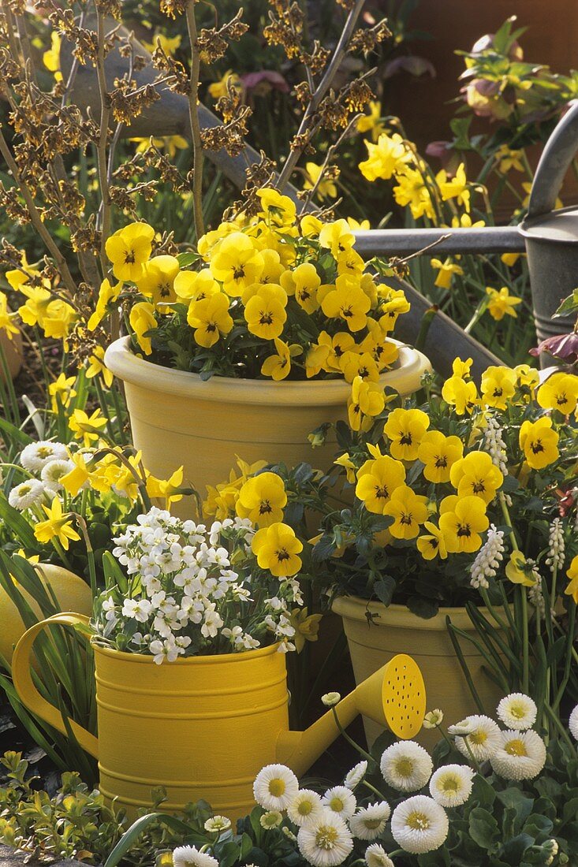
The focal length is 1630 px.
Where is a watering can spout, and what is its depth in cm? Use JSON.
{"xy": [368, 701], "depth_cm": 122.3}
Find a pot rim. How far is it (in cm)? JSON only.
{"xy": [247, 386], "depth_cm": 137.7}
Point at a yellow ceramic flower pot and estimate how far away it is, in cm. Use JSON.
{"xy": [232, 415], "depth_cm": 140.1}
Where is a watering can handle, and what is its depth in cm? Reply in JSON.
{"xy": [31, 690], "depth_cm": 129.8}
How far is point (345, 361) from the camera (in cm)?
138.9
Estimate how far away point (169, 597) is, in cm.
120.7
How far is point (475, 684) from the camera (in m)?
1.305
